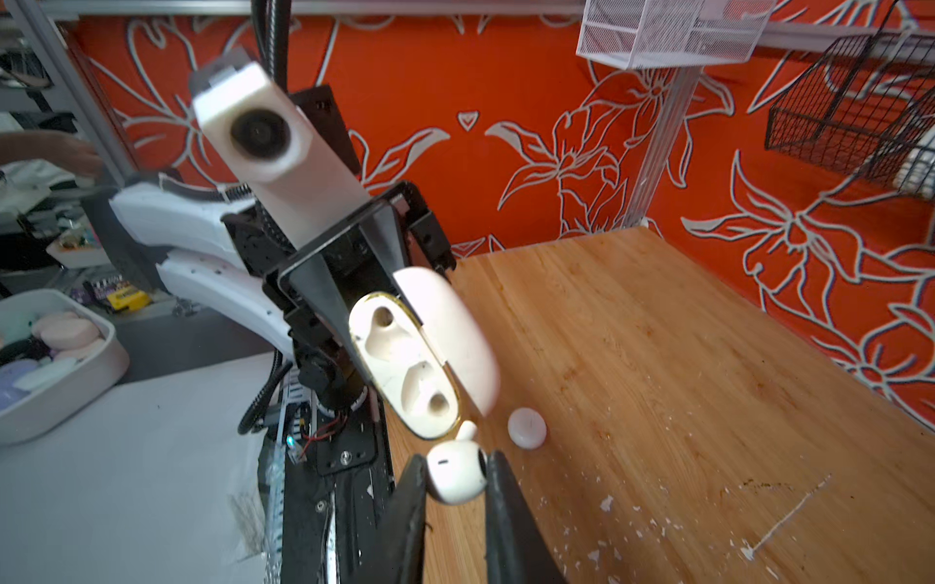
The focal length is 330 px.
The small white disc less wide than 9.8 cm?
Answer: Yes
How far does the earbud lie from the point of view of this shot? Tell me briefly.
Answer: Estimated at 8.8 cm.
